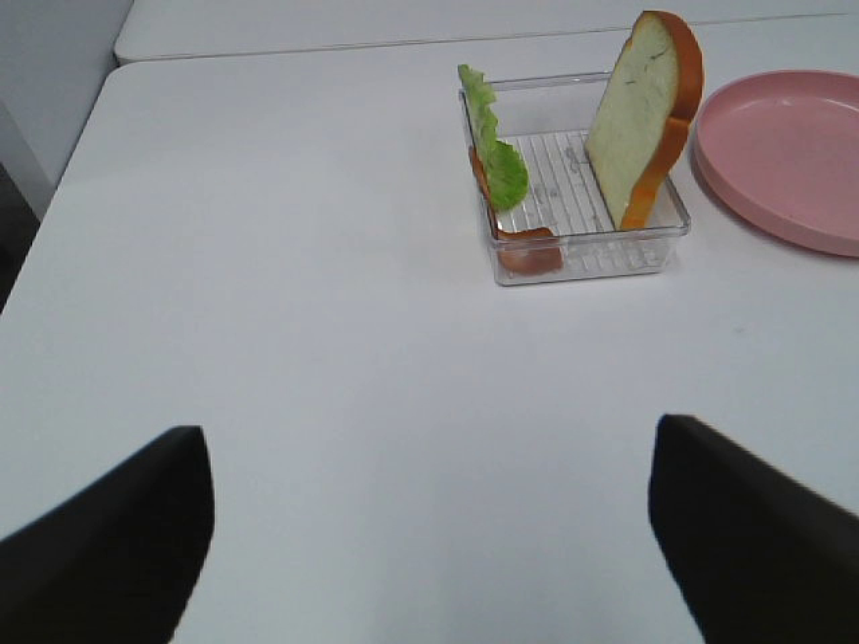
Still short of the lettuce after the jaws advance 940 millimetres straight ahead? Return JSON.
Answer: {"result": false}
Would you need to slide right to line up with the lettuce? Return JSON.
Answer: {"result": true}
